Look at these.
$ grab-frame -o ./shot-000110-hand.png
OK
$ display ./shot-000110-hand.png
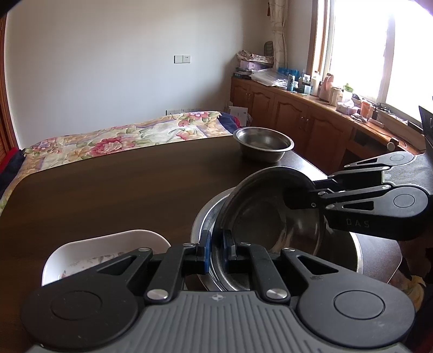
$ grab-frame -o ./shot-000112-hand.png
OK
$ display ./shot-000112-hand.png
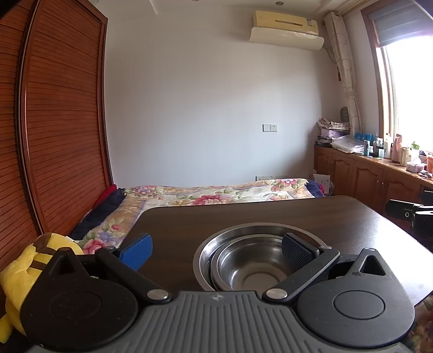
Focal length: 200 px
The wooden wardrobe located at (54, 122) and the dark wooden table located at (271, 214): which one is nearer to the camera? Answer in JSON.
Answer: {"answer": "dark wooden table"}
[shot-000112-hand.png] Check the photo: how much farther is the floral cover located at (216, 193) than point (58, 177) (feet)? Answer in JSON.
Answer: {"answer_ft": 2.5}
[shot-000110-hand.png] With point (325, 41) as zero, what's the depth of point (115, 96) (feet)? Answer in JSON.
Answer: {"answer_ft": 1.2}
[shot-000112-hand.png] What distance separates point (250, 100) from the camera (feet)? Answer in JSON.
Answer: {"answer_ft": 7.1}
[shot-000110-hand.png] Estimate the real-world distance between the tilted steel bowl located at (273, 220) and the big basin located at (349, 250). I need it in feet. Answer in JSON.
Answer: {"answer_ft": 0.3}
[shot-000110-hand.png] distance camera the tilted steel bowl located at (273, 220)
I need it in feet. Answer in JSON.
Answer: {"answer_ft": 0.7}
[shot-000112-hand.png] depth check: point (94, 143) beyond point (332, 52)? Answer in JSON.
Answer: {"answer": false}
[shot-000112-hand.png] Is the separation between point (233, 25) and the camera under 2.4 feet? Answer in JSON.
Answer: {"answer": false}
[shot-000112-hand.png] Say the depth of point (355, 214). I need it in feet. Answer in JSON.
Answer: {"answer_ft": 1.6}
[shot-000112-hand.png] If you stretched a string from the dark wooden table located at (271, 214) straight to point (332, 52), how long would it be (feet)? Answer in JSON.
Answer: {"answer_ft": 8.8}
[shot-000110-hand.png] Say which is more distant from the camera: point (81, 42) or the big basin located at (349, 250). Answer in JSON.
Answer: {"answer": "point (81, 42)"}
